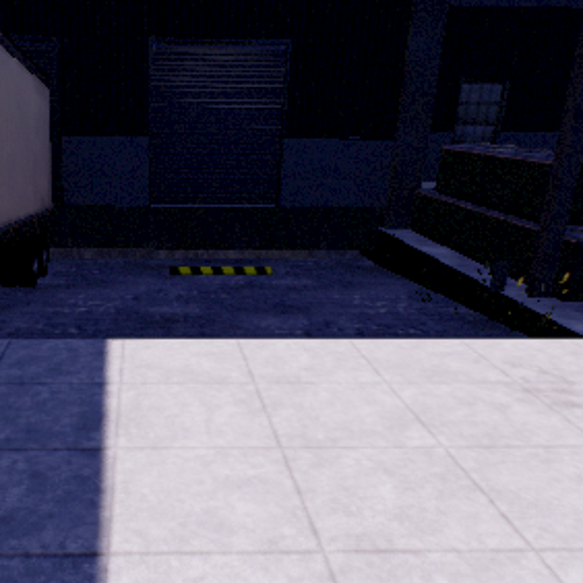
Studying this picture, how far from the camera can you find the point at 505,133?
22.9 metres

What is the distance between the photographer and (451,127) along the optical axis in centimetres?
2250

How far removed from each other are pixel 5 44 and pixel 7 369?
565cm

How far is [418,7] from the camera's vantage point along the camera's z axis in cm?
1516

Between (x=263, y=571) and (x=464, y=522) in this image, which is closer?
(x=263, y=571)

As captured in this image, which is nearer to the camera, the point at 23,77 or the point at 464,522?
the point at 464,522

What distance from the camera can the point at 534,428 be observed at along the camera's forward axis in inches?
228

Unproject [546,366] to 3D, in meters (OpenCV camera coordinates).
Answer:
(2.48, 0.80, 7.25)

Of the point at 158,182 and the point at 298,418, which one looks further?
the point at 158,182

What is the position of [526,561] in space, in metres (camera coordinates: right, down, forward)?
(1.31, 1.57, 4.01)

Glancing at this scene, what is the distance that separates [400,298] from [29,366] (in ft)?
25.9

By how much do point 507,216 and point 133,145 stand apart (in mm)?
7745

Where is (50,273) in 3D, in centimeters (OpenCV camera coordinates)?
(-513, -37, 1342)

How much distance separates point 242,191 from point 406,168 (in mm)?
3677

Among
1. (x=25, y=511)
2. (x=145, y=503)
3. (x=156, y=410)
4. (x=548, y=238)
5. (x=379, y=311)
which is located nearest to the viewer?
(x=25, y=511)

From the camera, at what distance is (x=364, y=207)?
1625cm

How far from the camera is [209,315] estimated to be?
1054cm

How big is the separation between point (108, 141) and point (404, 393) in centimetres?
1063

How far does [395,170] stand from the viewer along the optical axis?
1598 cm

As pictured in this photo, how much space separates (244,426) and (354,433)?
0.87 m

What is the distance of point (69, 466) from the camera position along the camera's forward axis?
4.42 m

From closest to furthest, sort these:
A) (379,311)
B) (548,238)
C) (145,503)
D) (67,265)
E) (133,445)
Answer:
(145,503)
(133,445)
(548,238)
(379,311)
(67,265)

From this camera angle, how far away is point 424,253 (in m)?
13.9
